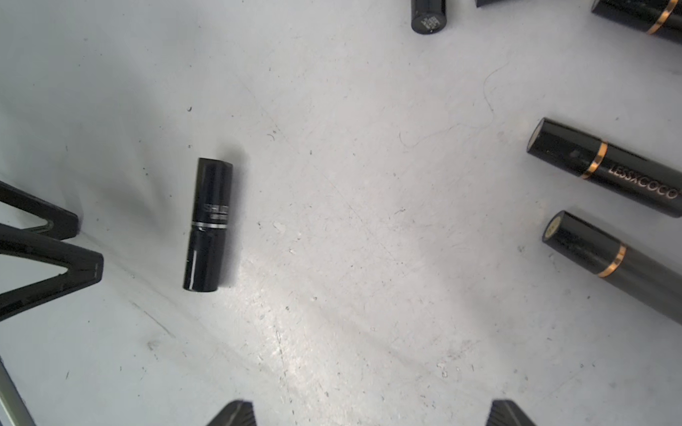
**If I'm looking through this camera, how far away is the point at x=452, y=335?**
about 18.5 cm

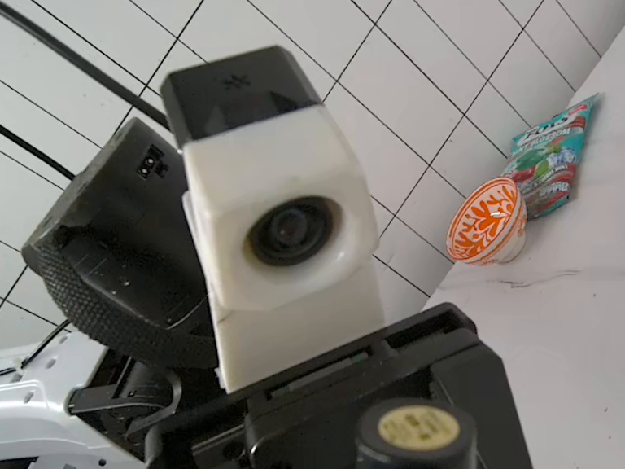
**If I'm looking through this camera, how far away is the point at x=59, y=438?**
about 37.7 cm

